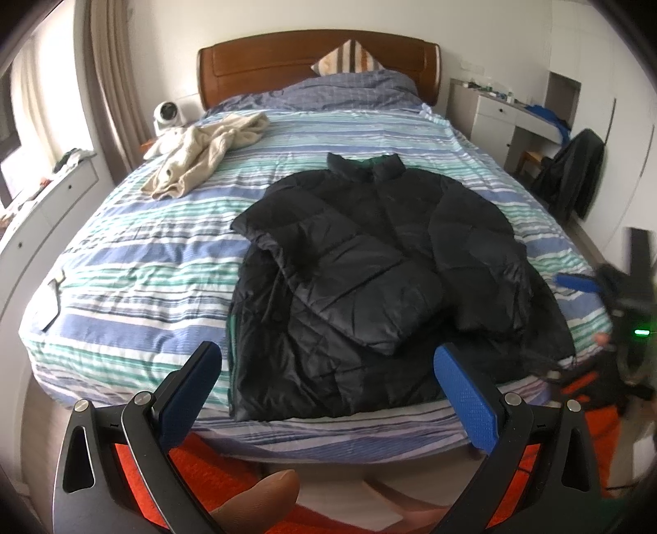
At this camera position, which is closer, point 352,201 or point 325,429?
point 325,429

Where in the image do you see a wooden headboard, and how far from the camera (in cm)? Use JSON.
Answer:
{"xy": [316, 62], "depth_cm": 127.2}

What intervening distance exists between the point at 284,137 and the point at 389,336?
0.890 m

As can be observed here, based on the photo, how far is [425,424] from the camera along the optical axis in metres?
0.240

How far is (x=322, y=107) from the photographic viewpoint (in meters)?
1.229

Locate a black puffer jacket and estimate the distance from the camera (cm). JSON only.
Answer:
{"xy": [370, 263], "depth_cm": 31.6}

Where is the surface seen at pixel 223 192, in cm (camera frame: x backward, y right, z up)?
(-54.1, -24.0, 18.8)

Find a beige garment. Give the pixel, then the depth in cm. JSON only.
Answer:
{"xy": [205, 152], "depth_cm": 68.0}

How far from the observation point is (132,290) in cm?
33.4

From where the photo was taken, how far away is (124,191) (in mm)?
608

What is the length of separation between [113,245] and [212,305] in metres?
0.345

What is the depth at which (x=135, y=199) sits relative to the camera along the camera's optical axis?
549 millimetres

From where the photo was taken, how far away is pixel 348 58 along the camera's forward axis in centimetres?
120.5

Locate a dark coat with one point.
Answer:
[575, 173]

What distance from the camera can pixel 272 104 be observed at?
131.8cm

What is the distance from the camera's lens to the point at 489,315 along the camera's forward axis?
240mm

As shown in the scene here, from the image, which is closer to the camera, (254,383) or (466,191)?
(254,383)

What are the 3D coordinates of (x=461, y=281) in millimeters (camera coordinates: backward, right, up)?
(-278, 170, -12)

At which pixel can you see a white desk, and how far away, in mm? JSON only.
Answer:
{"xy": [509, 115], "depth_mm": 1183}

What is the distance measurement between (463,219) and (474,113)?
1.539 metres

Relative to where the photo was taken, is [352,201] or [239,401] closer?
[239,401]

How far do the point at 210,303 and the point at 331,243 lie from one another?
197mm

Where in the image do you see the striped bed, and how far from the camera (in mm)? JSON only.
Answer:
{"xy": [136, 263], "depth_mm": 375}
